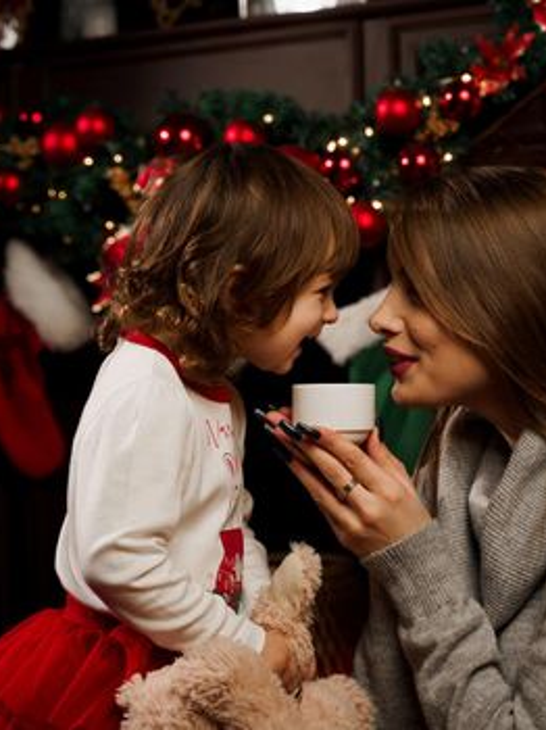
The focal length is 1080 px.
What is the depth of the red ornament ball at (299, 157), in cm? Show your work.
Opposite edges: (280, 146), (321, 169)
True size ≈ 10.2 cm
Apparent size = √((321 - 280)² + (169 - 146)²) = 47 px
Depth = focal length · true size / apparent size = 1080 · 10.2 / 47 = 234.4 cm
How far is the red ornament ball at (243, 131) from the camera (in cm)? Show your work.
Opposite edges: (223, 134), (263, 135)
True size ≈ 8.9 cm
Apparent size = √((263 - 223)² + (135 - 134)²) = 40 px
Depth = focal length · true size / apparent size = 1080 · 8.9 / 40 = 240.3 cm
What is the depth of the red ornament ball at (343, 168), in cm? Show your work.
Opposite edges: (325, 151), (358, 187)
True size ≈ 10.6 cm
Apparent size = √((358 - 325)² + (187 - 151)²) = 49 px
Depth = focal length · true size / apparent size = 1080 · 10.6 / 49 = 233.6 cm
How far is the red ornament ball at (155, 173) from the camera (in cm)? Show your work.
Opposite edges: (170, 157), (137, 192)
True size ≈ 9.7 cm
Apparent size = √((170 - 137)² + (192 - 157)²) = 48 px
Depth = focal length · true size / apparent size = 1080 · 9.7 / 48 = 218.2 cm
